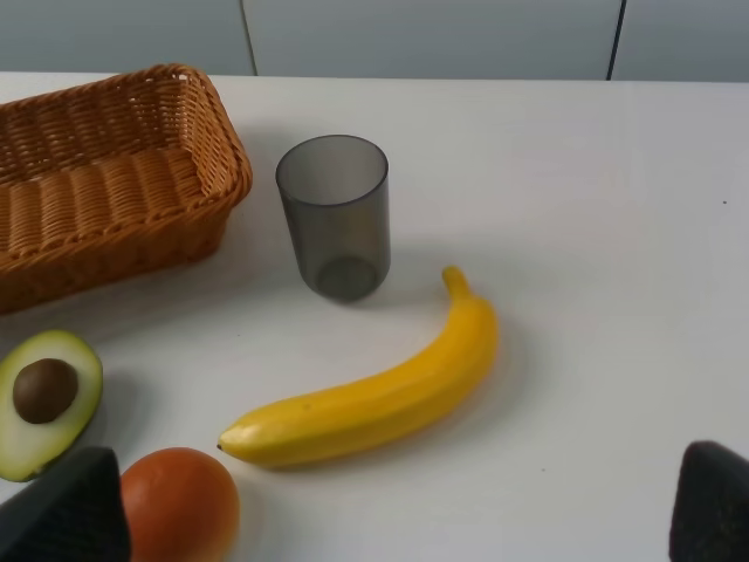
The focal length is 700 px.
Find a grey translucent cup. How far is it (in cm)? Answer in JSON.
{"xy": [335, 216], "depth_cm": 41.5}
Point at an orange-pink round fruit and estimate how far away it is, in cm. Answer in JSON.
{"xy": [177, 506], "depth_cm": 34.4}
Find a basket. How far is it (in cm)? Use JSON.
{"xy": [118, 252], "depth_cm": 46.9}
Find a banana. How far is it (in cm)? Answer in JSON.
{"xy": [375, 397], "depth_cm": 39.7}
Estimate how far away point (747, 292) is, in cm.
47.4
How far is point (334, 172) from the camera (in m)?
0.471
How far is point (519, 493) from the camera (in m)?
0.390
